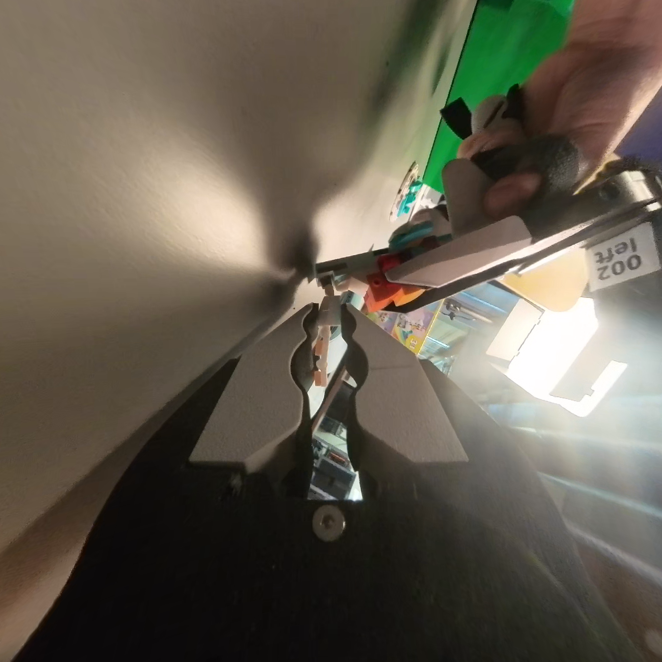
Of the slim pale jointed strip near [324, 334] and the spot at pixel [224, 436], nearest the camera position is the spot at pixel [224, 436].
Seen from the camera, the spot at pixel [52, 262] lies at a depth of 4.0 cm.
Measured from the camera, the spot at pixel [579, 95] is 13.7 cm away.
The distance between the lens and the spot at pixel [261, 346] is 10.2 cm.
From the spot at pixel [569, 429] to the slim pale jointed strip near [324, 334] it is 344.5 cm.
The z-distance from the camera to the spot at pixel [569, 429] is 260.0 cm.
